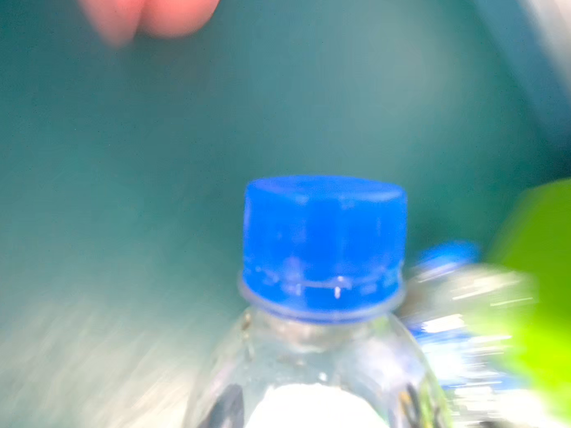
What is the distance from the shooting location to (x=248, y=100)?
22.5 centimetres

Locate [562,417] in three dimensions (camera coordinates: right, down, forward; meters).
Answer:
(0.288, 0.197, 0.252)

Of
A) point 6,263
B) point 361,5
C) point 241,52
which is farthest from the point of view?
point 361,5

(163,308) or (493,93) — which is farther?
(493,93)

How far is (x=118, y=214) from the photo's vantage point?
0.195 metres

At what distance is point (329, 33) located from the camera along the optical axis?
0.820 feet

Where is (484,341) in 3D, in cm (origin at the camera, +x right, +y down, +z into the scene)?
(18.4, 11.0, 23.4)

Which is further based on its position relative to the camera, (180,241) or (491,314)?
(491,314)

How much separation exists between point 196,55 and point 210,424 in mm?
217

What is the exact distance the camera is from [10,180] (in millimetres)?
180

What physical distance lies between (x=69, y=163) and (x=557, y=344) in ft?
1.319

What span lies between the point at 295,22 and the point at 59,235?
0.227 m

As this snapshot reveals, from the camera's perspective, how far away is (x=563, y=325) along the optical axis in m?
0.217

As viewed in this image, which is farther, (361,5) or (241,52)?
(361,5)

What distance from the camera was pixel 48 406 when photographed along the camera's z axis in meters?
0.180

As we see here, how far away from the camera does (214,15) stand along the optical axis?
8.63 inches

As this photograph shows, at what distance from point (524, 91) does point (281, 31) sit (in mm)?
328

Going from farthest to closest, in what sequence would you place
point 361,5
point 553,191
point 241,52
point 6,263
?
point 553,191 → point 361,5 → point 241,52 → point 6,263

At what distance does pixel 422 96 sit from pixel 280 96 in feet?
0.518

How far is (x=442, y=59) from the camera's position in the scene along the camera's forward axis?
293mm

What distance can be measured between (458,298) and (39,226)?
12.50 inches

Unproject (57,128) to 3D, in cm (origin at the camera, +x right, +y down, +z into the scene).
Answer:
(-13.9, -4.9, 18.8)

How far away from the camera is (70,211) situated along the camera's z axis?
18.8 centimetres
